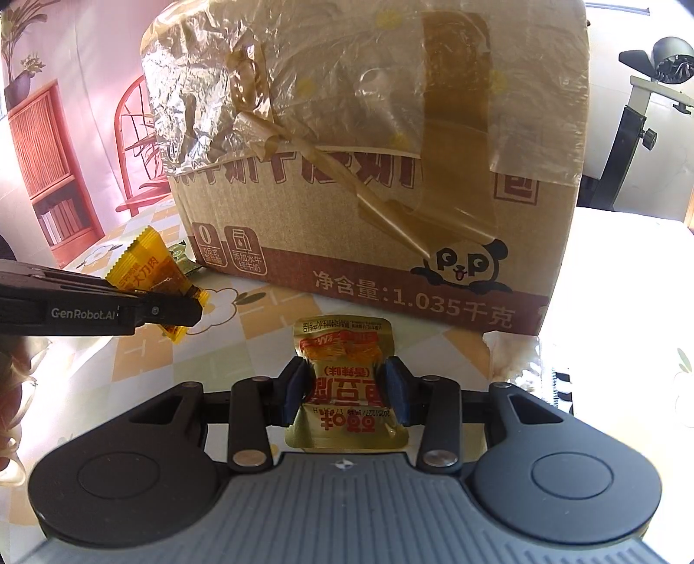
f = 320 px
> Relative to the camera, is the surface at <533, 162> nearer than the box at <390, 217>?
yes
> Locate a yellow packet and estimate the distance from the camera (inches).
<152, 269>, 6.3 inches
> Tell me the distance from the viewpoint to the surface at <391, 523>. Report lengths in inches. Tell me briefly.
The camera sees the surface at <391, 523> at a depth of 1.6 inches.
